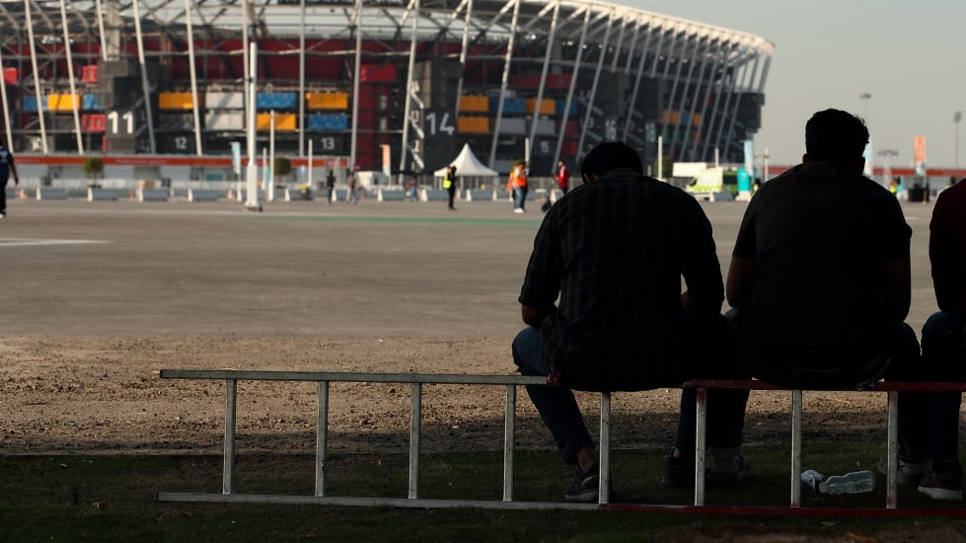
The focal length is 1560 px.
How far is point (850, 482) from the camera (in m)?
5.750
